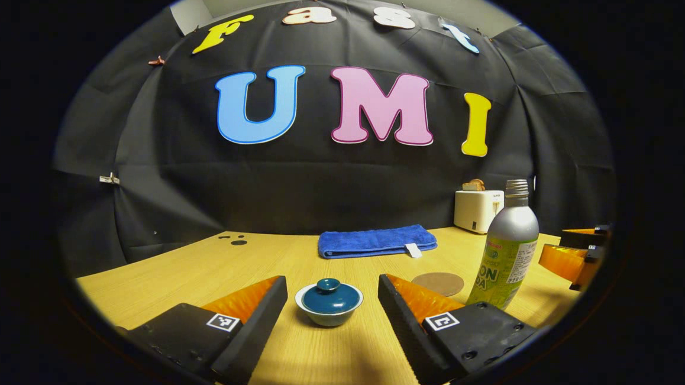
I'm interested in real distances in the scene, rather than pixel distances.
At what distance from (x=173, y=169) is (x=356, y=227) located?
29.96 inches

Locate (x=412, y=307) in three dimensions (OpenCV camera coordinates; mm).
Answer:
(44, 79, 91)

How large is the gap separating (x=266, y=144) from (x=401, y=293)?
1.939ft

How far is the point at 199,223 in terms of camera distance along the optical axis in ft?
1.93

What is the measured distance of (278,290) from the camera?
11.9 centimetres

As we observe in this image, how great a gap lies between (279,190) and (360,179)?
27.5cm

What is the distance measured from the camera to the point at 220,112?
0.50 m

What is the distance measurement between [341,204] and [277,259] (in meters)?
0.30

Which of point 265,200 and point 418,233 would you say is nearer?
point 418,233

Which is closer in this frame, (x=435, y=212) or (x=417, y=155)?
(x=417, y=155)

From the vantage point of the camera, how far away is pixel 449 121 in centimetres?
59.2

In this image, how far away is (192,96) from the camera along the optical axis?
0.46 metres

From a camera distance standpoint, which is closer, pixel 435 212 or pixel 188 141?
pixel 188 141

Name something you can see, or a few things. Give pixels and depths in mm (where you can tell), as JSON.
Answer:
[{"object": "round brown coaster", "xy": [438, 284], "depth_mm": 259}, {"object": "table", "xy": [190, 271], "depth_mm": 274}, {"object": "dark blue knobbed lid", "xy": [332, 295], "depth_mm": 177}, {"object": "folded blue towel", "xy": [375, 240], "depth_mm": 518}, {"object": "silver water bottle", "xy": [508, 247]}]

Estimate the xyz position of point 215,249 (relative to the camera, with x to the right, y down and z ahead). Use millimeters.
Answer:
(-377, 194, 448)

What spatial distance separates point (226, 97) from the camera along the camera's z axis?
48.8 centimetres

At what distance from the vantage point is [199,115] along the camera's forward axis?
1.602ft

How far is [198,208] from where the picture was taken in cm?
58.4
